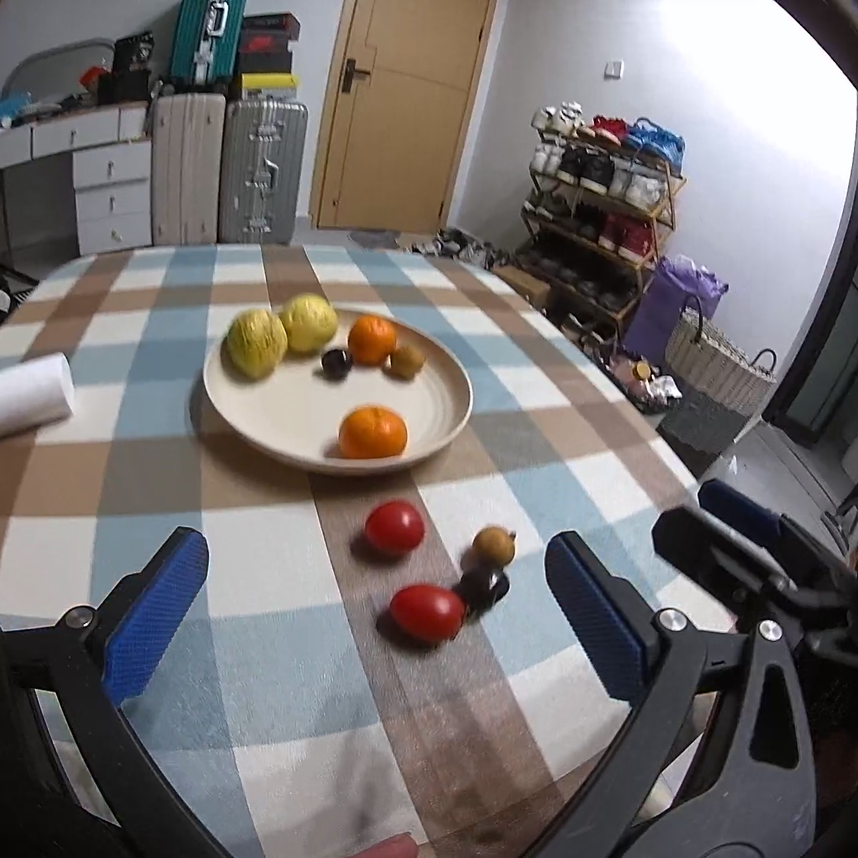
Operator: Verify: width of the small orange mandarin seen at x=370, y=433 > 20 mm?
[A] No
[B] Yes
Robot: B
Operator: Which one is farther, camera-wise: the small orange mandarin seen at x=370, y=433 or the red tomato seen at x=428, y=612?
[A] the red tomato
[B] the small orange mandarin
Robot: B
Operator: what depth is the paper-towel roll seen at x=29, y=395 at
[A] 230 mm
[B] 141 mm
[C] 373 mm
Robot: A
